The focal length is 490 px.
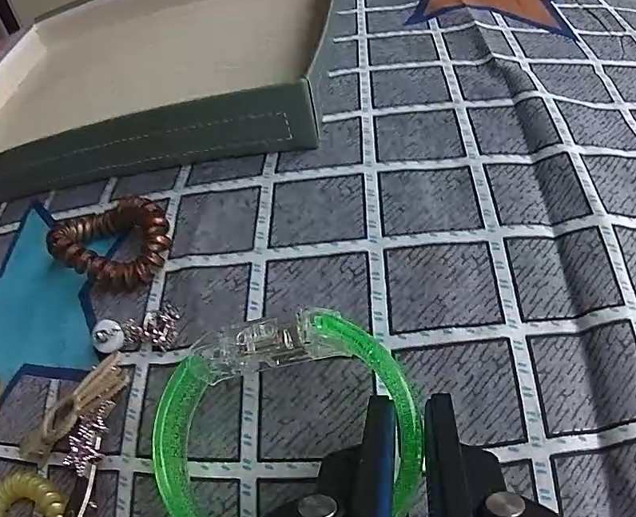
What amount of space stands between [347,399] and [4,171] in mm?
221

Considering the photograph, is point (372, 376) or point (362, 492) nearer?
point (362, 492)

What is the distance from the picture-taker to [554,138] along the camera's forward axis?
0.607 feet

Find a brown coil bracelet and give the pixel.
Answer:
(111, 246)

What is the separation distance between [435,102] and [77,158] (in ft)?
0.578

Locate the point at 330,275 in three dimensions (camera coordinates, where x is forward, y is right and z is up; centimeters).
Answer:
(17.2, 0.4, -0.6)

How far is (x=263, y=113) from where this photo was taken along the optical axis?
0.199 metres

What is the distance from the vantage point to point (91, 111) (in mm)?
279

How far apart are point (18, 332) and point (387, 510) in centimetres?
18.7

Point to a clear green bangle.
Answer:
(188, 403)

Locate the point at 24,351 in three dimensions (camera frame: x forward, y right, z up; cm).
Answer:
(18.2, -12.9, -3.7)

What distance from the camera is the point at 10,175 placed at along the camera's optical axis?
23.1 cm

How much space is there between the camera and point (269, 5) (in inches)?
12.49

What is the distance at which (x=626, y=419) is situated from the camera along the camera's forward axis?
0.117 metres

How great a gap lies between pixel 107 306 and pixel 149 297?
2.0 cm

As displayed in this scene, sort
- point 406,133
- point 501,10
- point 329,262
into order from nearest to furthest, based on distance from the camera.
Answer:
point 329,262 → point 406,133 → point 501,10

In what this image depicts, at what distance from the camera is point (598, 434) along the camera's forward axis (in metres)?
0.121

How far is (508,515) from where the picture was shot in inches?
2.48

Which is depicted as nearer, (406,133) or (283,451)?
(283,451)
